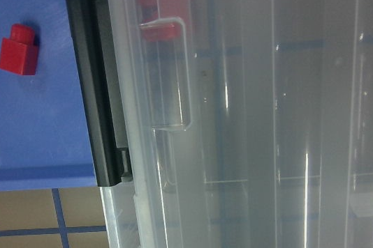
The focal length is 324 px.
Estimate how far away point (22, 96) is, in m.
0.414
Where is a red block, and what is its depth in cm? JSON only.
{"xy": [18, 55], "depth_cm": 38.4}
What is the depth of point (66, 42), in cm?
39.1
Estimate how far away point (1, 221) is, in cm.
47.7
